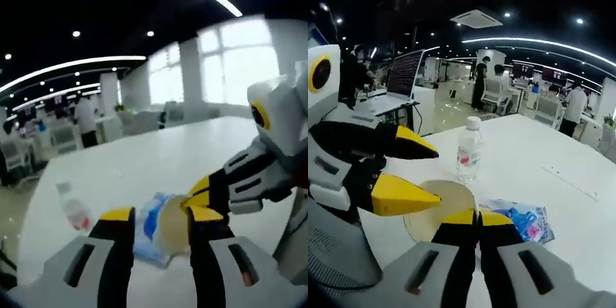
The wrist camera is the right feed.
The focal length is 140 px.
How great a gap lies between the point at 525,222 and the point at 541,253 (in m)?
0.210

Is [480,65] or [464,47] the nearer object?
[480,65]

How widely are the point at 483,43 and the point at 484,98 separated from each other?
3.762 m

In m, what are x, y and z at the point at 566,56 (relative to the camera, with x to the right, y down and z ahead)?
(3.621, -3.583, 2.790)

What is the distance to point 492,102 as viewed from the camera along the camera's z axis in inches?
108.71

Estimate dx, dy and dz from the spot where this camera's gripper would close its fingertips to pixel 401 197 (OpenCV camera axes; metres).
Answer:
(-0.065, -0.026, -0.049)

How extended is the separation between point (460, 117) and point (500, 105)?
3.299ft

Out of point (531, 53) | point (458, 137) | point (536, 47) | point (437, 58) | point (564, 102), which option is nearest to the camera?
point (458, 137)

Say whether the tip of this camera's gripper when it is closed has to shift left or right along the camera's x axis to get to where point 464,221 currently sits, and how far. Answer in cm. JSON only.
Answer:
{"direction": "left", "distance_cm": 2.5}

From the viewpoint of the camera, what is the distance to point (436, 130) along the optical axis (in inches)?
99.65

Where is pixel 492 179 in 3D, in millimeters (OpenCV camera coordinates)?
(92, 76, 393)

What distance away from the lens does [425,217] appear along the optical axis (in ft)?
0.416

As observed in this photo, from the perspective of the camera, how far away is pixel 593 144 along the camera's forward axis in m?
1.821

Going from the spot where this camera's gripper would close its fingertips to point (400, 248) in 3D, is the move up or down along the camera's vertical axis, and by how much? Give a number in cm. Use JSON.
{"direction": "down", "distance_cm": 13.2}

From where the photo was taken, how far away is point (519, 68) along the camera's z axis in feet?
9.361

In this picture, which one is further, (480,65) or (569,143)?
(480,65)

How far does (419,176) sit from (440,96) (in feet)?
17.117

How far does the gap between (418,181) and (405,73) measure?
530 mm

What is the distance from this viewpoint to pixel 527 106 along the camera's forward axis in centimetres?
439.1

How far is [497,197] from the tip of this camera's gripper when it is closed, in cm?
22.7

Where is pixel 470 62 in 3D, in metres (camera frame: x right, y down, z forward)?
(0.243, -4.069, 5.003)

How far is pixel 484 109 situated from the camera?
142.08 inches

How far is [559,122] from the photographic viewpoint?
204.3 centimetres

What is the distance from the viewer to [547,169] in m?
0.439

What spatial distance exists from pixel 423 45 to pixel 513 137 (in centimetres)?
628.0

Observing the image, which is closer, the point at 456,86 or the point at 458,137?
the point at 458,137

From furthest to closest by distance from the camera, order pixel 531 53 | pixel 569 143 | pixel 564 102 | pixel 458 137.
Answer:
pixel 531 53
pixel 564 102
pixel 569 143
pixel 458 137
